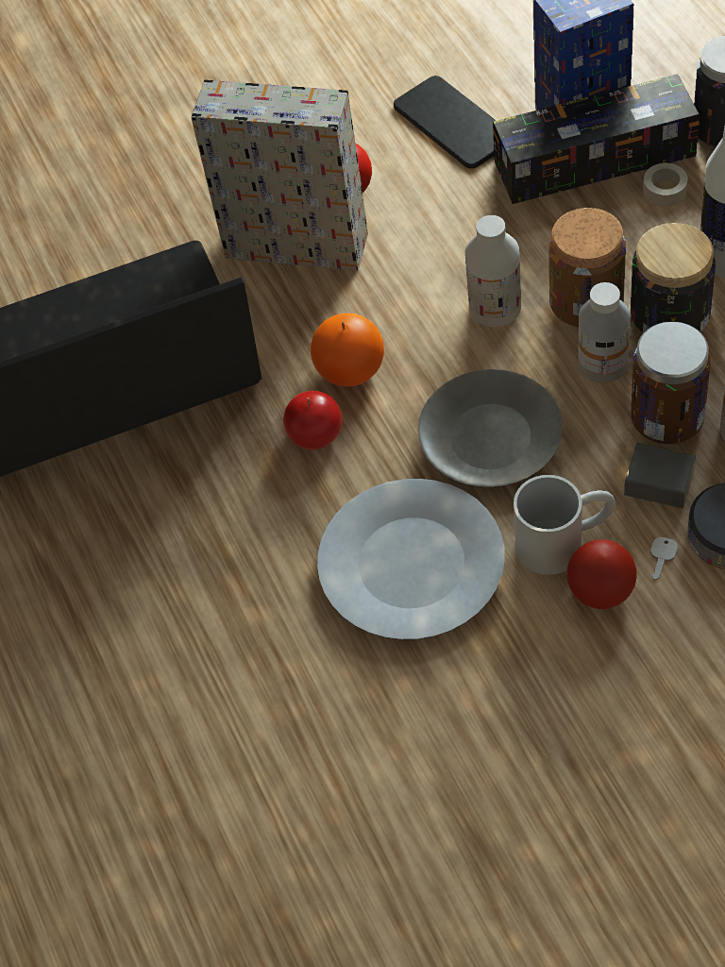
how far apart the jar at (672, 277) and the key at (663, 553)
Approximately 1 foot.

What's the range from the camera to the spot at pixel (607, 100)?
Approximately 7 feet.

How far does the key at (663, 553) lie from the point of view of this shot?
Approximately 6 feet.

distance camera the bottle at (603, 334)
Approximately 6 feet.

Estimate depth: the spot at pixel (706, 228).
Approximately 6 feet.

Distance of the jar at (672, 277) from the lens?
Approximately 6 feet.

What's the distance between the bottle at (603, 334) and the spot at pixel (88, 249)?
Approximately 2 feet.

